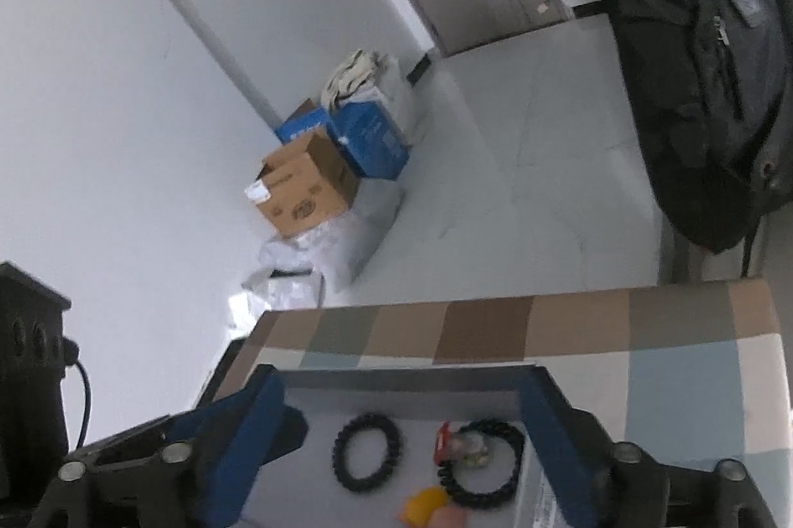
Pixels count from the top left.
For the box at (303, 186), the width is 295 mm.
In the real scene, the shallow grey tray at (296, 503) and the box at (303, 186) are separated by 974 mm, point to point.
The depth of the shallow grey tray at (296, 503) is 222 mm.
